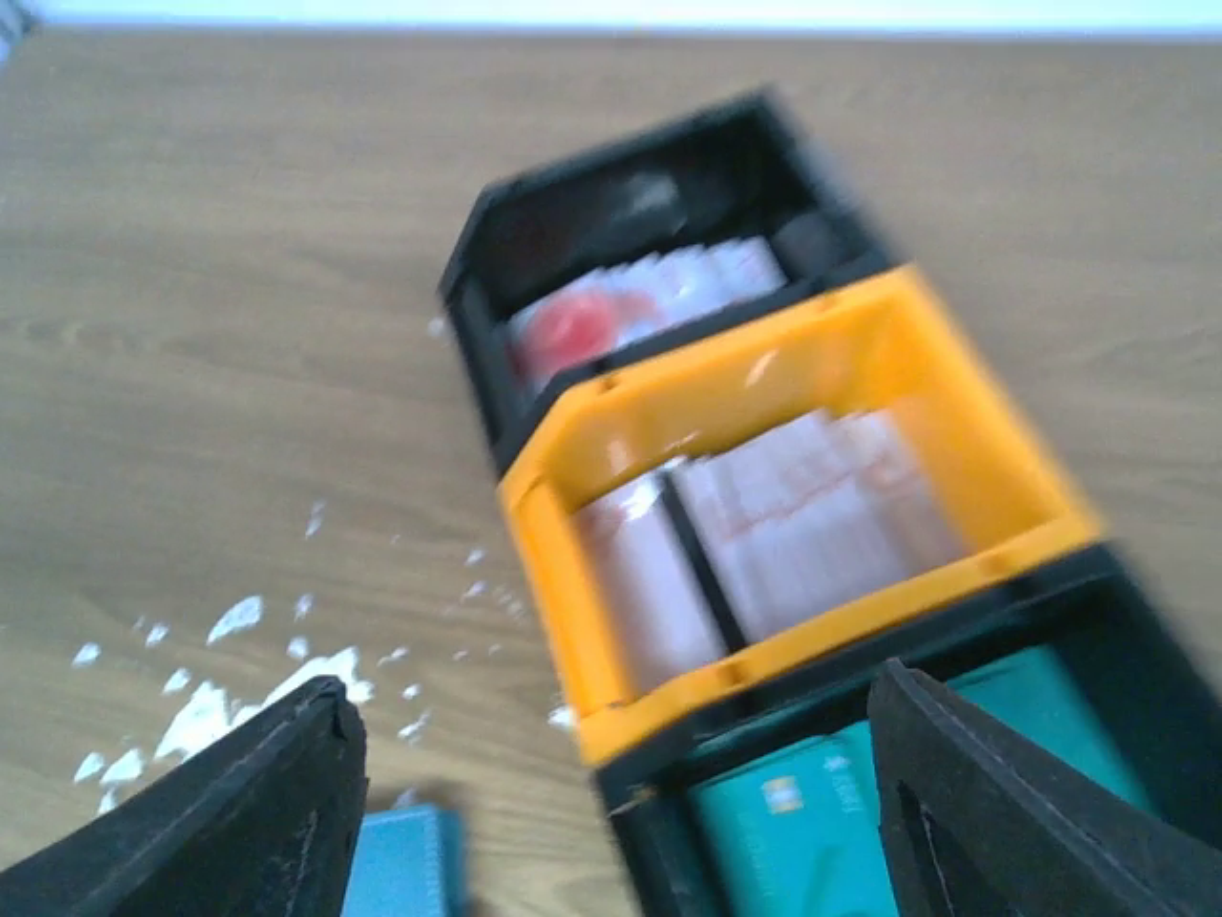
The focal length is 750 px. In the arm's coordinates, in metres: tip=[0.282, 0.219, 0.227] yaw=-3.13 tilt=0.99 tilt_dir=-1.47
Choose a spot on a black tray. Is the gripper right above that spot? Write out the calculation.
Black tray: at (732, 170)
Where the gripper would land: (695, 828)
Offset right in the picture: about 0.037 m
Offset up in the picture: about 0.286 m
Picture right, in the arm's axes = (cos(yaw), sin(yaw)) = (cos(-3.13), sin(-3.13)) = (-1.000, -0.012)
Picture up, in the arm's axes = (-sin(yaw), cos(yaw)) = (0.012, -1.000)
Move = offset right * picture right + offset up * picture up = 0.037 * (-1.000, -0.012) + 0.286 * (0.012, -1.000) = (-0.034, -0.286) m
Target = tip + move = (0.282, 0.219) + (-0.034, -0.286) = (0.248, -0.067) m
Length of the move = sqrt((-0.034)^2 + (-0.286)^2) = 0.288 m
Lined up (within 0.02 m)? 0.288 >= 0.02, so no
